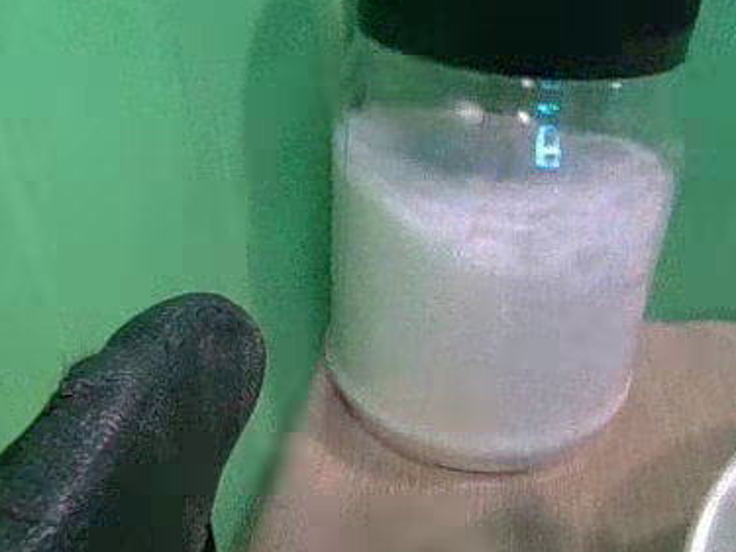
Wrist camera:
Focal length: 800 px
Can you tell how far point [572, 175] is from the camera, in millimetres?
219 mm
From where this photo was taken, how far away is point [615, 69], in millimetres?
197 mm
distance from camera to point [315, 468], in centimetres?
25.8 cm
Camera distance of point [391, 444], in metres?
0.264 m
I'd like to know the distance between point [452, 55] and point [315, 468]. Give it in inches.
5.3 in
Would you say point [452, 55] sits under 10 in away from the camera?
Yes
